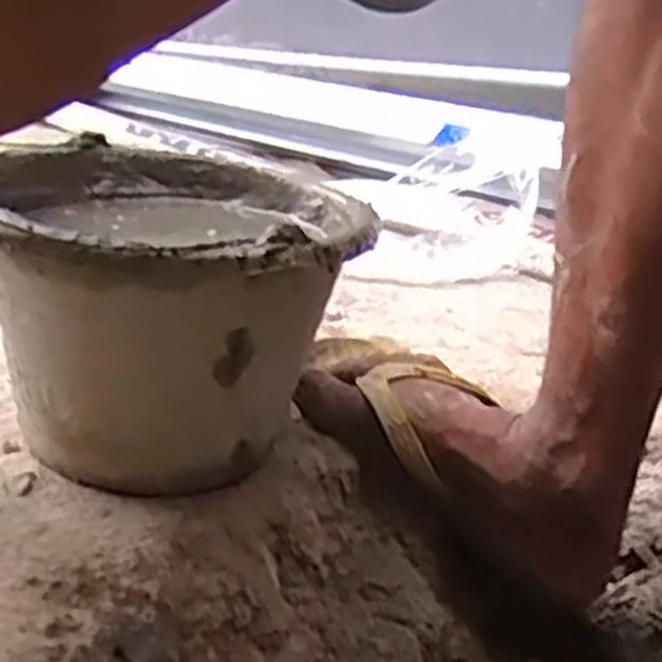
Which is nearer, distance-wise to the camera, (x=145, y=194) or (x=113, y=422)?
(x=113, y=422)

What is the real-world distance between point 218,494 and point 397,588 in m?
0.136

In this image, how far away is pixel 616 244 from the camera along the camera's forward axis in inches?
20.37

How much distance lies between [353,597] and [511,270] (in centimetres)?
50.7

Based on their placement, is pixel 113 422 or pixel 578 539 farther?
pixel 578 539

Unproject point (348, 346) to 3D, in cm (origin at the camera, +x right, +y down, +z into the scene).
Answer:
(1.2, 1.0, 66.6)

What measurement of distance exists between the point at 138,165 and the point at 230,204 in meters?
0.067

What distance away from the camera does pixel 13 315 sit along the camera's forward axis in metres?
0.497

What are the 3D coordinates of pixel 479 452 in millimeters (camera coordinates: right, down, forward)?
(90, 73, 578)

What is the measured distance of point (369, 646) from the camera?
0.568 m

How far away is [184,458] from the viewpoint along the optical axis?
1.734 ft

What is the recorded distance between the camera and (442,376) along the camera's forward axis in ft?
2.084

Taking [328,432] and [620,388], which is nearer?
[620,388]

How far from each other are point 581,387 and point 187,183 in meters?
0.295

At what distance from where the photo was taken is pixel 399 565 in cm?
61.2

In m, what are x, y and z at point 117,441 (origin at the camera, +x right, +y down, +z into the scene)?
(-0.115, 0.059, 0.517)

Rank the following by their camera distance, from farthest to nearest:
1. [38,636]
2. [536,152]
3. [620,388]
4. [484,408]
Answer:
[536,152]
[484,408]
[620,388]
[38,636]

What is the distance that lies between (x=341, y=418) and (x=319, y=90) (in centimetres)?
85.0

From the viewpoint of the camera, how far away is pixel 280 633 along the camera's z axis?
20.54 inches

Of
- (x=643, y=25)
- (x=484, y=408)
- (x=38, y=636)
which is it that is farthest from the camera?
(x=484, y=408)

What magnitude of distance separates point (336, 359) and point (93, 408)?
194 millimetres

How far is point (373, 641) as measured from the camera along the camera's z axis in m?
0.570

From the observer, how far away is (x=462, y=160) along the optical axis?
42.00 inches
